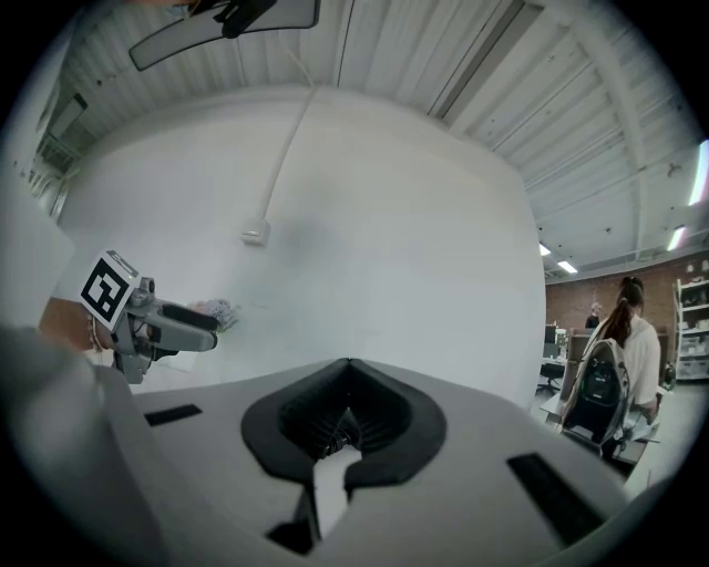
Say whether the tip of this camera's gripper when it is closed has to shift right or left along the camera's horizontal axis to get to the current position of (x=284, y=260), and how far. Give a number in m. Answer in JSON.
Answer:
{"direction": "left", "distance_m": 0.246}

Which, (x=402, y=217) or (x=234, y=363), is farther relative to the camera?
(x=402, y=217)

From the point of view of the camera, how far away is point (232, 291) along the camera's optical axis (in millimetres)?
526

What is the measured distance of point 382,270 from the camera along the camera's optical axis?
0.639m

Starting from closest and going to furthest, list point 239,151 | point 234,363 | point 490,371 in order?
1. point 234,363
2. point 239,151
3. point 490,371

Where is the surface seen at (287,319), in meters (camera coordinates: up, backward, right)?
(-0.137, -0.551, -0.232)

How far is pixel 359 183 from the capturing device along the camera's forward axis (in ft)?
2.228

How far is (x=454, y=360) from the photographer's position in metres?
0.652

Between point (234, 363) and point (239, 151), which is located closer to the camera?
point (234, 363)

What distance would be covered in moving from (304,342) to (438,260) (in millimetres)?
644

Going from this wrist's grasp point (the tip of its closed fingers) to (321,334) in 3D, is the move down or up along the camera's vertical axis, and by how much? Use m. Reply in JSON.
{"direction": "down", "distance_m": 0.139}

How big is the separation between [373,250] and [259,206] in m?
0.492

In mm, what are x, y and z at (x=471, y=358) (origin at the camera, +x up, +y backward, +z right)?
(-379, -672, 568)

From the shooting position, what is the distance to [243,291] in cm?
53.4

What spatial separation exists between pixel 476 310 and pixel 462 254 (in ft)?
0.944

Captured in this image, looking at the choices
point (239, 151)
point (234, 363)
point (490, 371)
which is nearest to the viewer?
point (234, 363)

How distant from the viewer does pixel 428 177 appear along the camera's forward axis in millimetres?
764

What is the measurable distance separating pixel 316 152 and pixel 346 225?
416mm

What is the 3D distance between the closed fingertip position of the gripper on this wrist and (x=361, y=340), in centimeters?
51.0

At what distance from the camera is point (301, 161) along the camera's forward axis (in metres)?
0.648

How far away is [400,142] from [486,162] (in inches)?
31.78

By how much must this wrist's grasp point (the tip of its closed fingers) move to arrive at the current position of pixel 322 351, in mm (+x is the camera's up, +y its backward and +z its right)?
(-198, -450, -103)

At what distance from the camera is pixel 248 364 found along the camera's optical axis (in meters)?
0.499

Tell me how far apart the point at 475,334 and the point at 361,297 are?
60.7 cm

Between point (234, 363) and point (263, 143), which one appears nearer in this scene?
point (234, 363)

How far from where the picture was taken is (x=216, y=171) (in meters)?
0.570

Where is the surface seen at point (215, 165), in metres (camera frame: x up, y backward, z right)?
(0.554, -0.571, -0.669)
